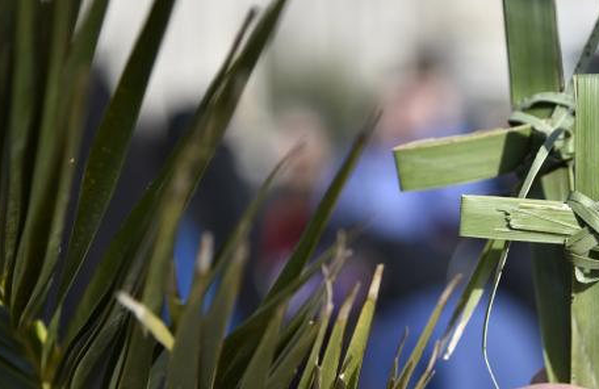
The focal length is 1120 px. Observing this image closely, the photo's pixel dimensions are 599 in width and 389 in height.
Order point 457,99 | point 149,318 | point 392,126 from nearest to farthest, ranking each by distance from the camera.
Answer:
point 149,318 < point 392,126 < point 457,99

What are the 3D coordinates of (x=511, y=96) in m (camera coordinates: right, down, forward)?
(0.19, -0.09, 0.97)

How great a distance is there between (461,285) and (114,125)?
2176mm

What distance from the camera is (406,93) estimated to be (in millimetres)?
5052

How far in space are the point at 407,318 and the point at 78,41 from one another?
230 centimetres

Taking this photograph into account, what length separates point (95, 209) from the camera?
842 mm

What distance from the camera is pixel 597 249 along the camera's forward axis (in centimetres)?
91

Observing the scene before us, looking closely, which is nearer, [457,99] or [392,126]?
[392,126]

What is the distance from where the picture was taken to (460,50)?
1145 cm

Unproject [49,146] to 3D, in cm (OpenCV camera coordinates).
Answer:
(-17, -3, 74)

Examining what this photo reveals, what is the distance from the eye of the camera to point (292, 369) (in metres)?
0.86

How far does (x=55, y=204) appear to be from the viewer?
76cm

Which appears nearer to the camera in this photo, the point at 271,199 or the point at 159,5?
the point at 159,5

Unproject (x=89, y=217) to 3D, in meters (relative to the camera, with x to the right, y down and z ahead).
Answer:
(-0.16, 0.02, 0.85)

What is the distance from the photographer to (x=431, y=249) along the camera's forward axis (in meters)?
3.29

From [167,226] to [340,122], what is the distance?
13.4 m

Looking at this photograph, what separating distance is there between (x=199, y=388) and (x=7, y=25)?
0.29m

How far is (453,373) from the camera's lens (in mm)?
2766

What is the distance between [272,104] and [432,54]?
10.2 m

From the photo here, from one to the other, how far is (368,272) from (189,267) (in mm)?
752

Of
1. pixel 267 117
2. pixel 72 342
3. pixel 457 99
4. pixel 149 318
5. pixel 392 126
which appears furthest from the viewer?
pixel 267 117

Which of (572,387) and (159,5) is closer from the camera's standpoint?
(159,5)

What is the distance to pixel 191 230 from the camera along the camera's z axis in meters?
3.71
